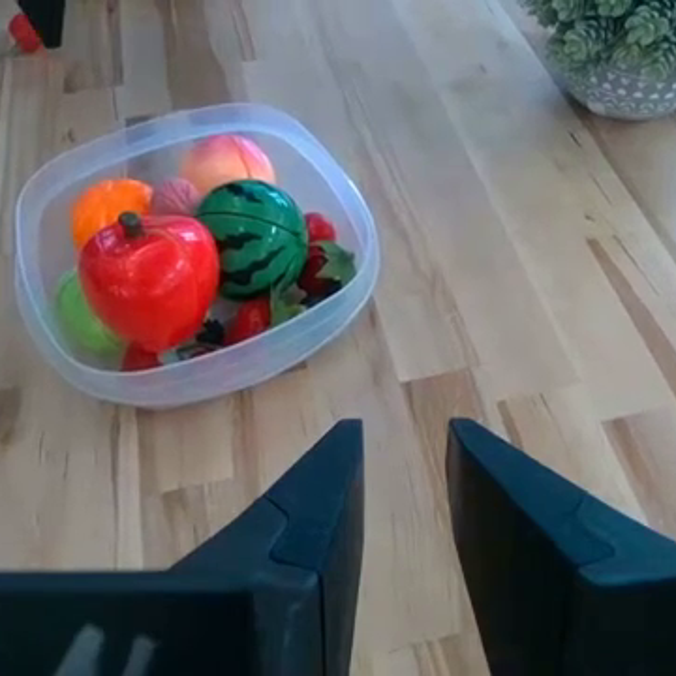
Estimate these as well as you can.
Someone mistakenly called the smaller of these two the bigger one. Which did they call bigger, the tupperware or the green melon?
The green melon.
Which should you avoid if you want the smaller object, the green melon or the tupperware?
The tupperware.
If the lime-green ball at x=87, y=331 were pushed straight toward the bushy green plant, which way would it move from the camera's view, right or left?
Right.
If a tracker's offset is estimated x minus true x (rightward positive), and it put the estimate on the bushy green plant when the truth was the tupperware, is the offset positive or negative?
Positive.
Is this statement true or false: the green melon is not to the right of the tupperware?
False.
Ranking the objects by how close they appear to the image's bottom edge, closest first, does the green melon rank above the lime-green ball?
No.
